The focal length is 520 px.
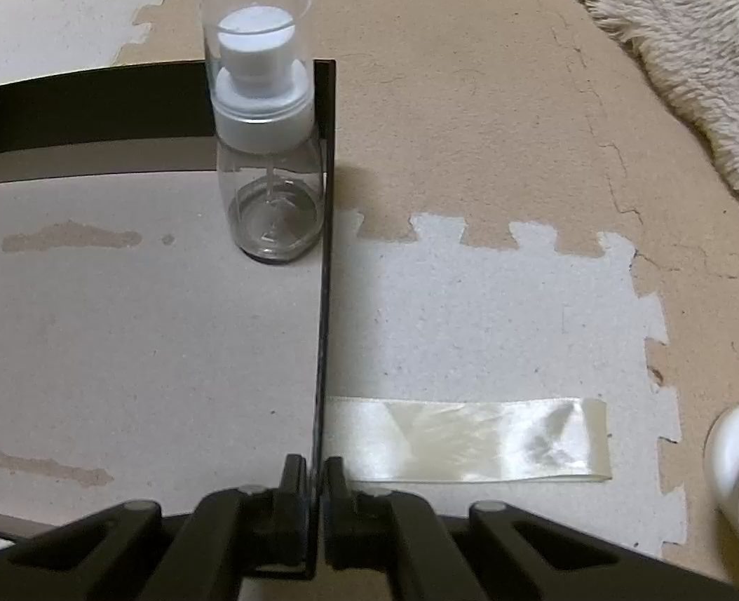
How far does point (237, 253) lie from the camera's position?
0.729 ft

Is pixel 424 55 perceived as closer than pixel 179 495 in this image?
No

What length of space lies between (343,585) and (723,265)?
26.3 cm

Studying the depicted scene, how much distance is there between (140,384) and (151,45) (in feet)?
0.743

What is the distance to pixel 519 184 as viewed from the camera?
0.844ft

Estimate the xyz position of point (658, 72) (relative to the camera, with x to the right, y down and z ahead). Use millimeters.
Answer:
(201, -158, 295)

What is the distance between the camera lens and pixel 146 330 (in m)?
0.204

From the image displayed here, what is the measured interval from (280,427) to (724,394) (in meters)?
0.218

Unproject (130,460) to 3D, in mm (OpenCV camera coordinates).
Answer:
(-92, 62, 181)

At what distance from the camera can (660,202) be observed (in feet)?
0.872

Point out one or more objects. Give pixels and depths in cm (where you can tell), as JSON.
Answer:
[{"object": "cream ribbon", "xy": [475, 437], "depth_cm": 19.6}, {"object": "clear pump bottle", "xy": [268, 132]}]

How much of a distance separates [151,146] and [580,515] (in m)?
0.249

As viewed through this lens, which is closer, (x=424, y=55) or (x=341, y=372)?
(x=341, y=372)

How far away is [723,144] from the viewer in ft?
0.871

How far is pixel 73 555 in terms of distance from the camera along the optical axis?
0.064 metres

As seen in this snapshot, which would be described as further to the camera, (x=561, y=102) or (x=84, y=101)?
(x=561, y=102)

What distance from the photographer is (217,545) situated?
0.226 ft

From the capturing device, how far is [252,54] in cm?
13.0
